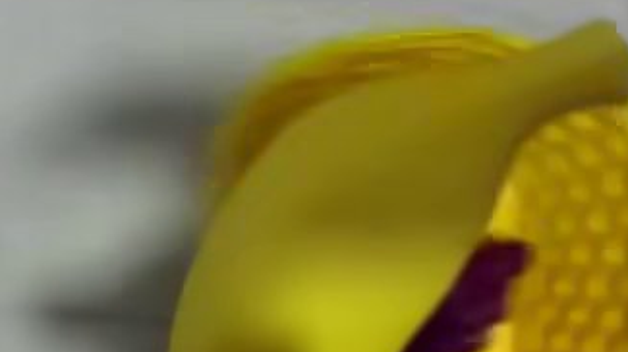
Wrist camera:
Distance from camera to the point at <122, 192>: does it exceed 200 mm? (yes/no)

Yes.

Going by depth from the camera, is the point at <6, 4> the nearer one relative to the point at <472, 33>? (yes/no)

No.

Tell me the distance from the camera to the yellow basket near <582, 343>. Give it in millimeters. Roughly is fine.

324 mm.

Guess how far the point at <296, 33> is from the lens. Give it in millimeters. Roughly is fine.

369 mm.

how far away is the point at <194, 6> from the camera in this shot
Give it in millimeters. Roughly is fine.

364 mm.

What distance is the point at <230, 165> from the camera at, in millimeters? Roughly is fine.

255 mm.

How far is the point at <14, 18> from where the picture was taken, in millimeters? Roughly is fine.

351 mm.

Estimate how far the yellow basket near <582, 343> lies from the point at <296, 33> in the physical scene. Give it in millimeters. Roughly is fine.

202 mm.

